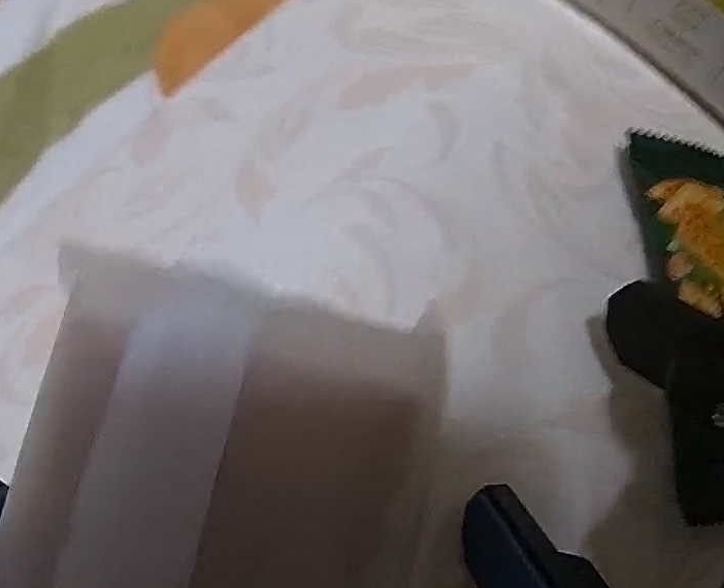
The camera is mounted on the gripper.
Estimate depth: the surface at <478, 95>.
0.167 m.
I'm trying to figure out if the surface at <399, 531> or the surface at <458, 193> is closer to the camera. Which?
The surface at <399, 531>.
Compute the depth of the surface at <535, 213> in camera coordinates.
0.155 m.
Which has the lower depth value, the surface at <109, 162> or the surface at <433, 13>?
The surface at <109, 162>.
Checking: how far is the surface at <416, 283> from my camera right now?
0.142 m.
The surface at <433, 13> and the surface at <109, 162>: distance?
0.104 m.
